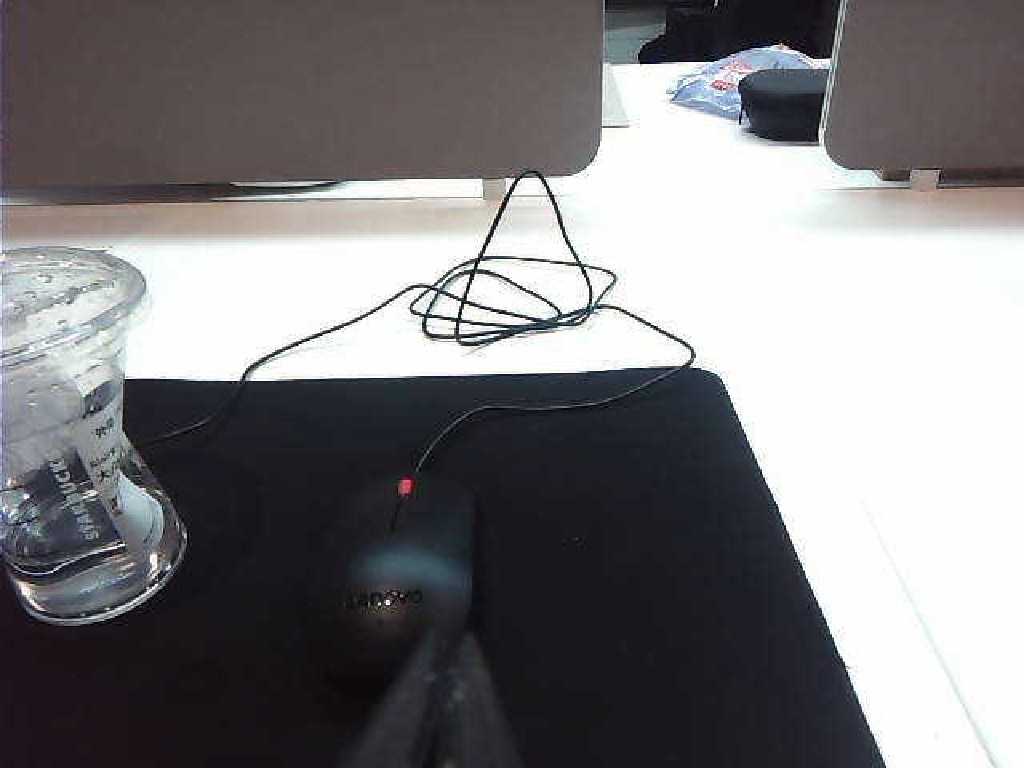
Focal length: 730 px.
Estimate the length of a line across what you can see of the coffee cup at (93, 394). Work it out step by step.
True size ≈ 13.9 cm
Opposite edges: (93, 250), (93, 623)
Size in pixels = 623 - 250 = 373 px
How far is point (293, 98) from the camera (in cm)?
65.6
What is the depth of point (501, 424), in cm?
37.7
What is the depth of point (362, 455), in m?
0.360
